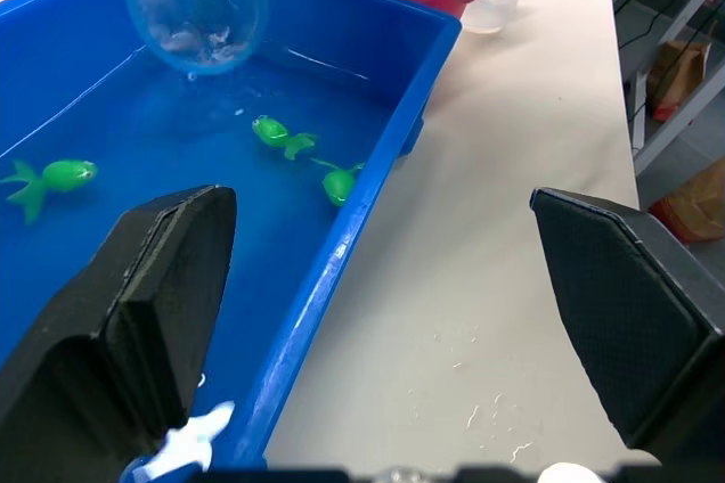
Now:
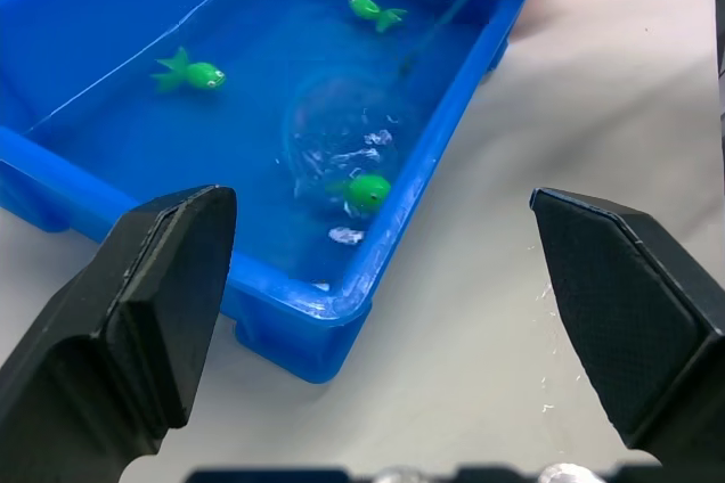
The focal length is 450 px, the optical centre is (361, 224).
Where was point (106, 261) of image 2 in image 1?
on the gripper
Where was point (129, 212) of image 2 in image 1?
on the gripper
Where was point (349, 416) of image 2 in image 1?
out of view
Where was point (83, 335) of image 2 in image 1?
on the gripper
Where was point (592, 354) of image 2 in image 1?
on the gripper
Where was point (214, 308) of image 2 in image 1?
on the gripper
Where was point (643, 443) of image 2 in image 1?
on the gripper
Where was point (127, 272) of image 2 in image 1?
on the gripper
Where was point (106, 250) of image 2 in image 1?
on the gripper
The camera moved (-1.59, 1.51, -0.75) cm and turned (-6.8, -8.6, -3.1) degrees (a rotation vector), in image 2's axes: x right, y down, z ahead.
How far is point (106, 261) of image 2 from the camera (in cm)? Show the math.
In image 1: it moves with the camera, so can't triangulate
Depth by eye ≈ 6.2 cm
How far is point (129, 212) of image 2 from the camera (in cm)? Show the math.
In image 1: it moves with the camera, so can't triangulate
Depth by eye ≈ 7.1 cm
